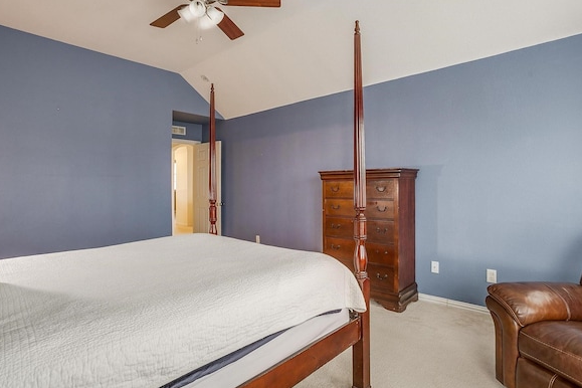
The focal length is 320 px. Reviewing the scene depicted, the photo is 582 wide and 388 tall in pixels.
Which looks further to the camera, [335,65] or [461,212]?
[335,65]

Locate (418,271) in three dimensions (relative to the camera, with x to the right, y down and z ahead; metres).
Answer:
(1.36, 0.83, 3.40)

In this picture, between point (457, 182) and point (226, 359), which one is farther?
point (457, 182)

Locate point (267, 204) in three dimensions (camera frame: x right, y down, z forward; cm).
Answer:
(-36, 16, 501)

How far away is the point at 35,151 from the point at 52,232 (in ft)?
3.12

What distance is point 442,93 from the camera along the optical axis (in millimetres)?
3208

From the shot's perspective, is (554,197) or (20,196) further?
(20,196)

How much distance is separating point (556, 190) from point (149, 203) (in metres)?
4.61

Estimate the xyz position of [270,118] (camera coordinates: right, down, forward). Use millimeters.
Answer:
(-312, -1181, 4925)

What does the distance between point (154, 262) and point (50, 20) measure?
125 inches

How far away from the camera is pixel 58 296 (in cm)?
120

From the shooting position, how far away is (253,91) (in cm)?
471

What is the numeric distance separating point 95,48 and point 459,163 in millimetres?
4444

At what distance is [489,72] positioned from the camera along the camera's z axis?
2.92 meters

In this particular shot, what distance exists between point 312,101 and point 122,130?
8.52 feet

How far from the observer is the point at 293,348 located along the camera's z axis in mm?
1430

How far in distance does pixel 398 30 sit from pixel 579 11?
4.39 feet

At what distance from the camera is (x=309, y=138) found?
4426 millimetres

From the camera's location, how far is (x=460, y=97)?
3.09 metres

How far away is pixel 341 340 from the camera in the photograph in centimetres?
165

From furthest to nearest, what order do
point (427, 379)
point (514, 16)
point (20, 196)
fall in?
1. point (20, 196)
2. point (514, 16)
3. point (427, 379)

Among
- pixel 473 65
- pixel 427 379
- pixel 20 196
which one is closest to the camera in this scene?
pixel 427 379

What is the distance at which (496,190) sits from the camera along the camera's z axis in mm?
2915
